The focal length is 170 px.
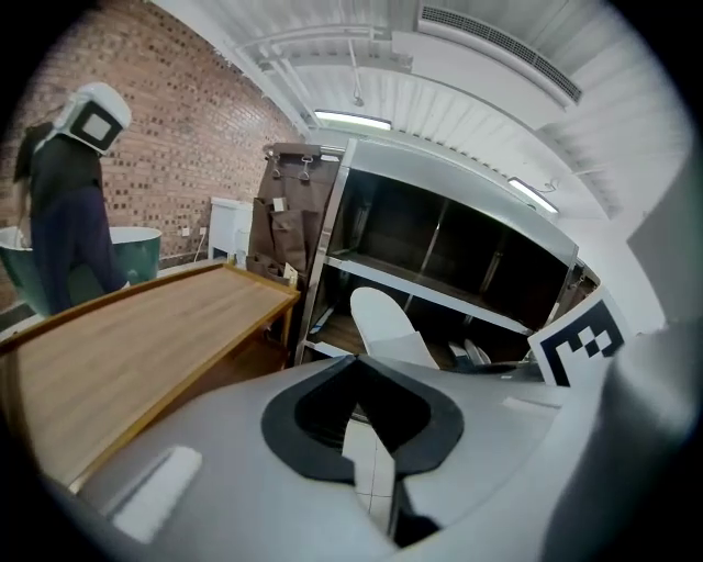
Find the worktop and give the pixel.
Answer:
[122, 352]

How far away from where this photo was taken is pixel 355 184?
18.60 inches

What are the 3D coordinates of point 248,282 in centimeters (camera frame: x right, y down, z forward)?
(-28.5, 1.8, 41.6)

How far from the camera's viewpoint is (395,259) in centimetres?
80.9

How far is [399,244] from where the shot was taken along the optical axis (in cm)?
78.9

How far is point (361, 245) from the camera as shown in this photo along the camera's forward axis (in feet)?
2.710

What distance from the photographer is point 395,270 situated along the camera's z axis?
0.546 m

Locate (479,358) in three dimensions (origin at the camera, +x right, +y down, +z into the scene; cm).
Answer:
(52.4, 33.9, 54.2)

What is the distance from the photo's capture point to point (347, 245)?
0.727 metres

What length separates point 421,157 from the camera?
0.316m

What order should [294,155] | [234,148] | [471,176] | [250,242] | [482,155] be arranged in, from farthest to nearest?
[482,155] → [234,148] → [250,242] → [294,155] → [471,176]

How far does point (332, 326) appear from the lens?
654 mm

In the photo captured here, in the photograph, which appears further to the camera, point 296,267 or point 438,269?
point 438,269

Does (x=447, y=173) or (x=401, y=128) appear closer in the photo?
(x=447, y=173)

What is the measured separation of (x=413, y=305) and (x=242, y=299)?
2.541 ft

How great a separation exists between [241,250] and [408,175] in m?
1.816

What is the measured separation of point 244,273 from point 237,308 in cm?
18.1

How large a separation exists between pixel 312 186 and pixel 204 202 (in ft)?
6.873
